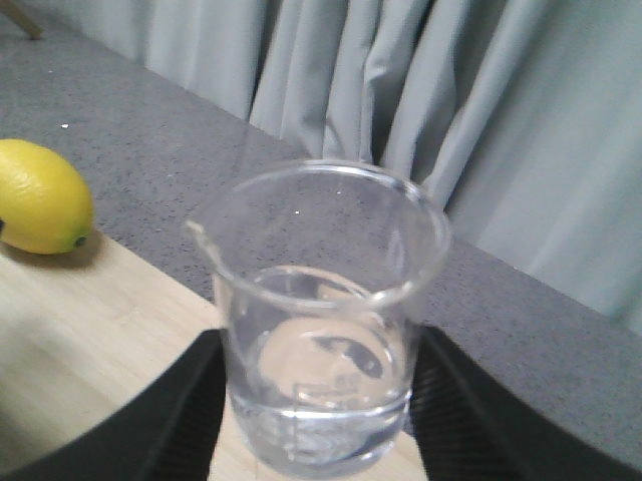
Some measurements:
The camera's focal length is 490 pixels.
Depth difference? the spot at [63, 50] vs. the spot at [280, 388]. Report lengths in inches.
22.3
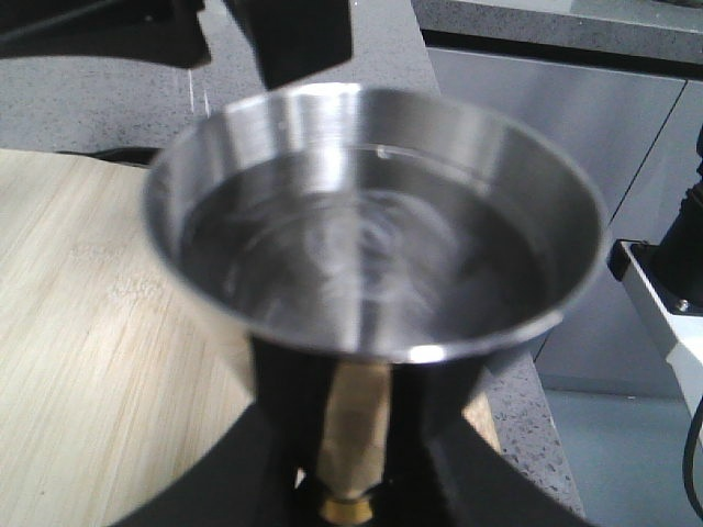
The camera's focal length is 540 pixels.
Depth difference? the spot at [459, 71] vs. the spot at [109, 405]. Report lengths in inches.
22.3
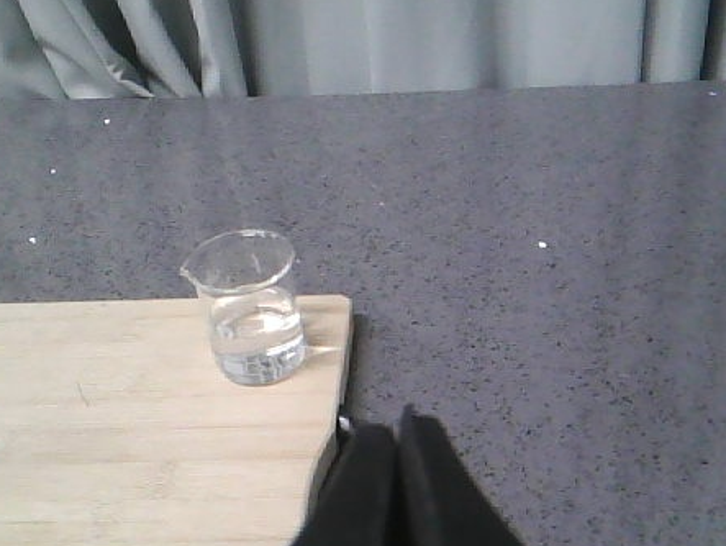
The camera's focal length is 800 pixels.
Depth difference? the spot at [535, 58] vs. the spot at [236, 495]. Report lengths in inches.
13.9
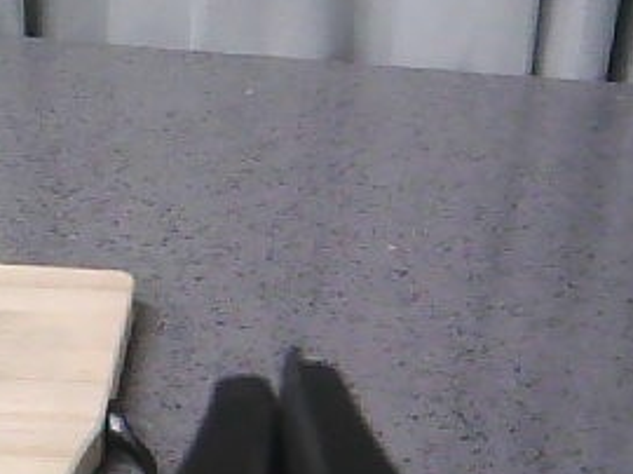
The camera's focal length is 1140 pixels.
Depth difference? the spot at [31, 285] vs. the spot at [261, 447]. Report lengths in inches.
14.8
